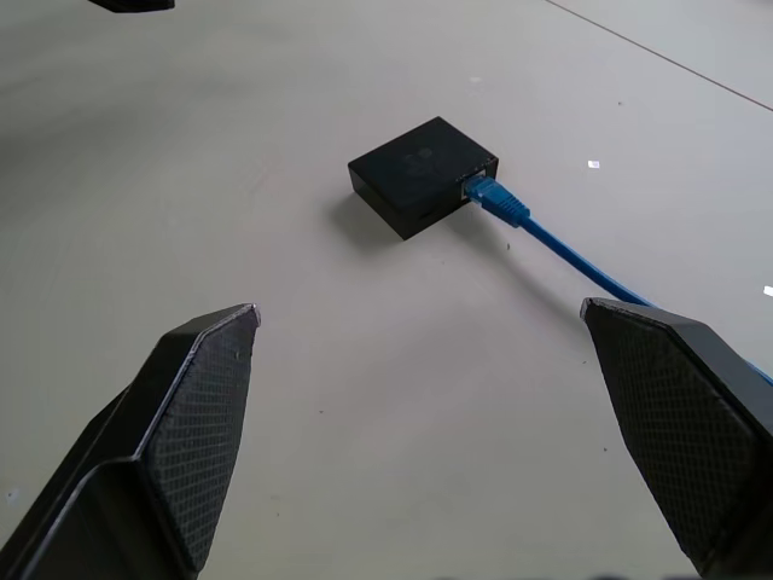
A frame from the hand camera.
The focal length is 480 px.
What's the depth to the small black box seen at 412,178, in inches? About 8.6 in
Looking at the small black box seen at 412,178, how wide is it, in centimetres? About 5.7 cm
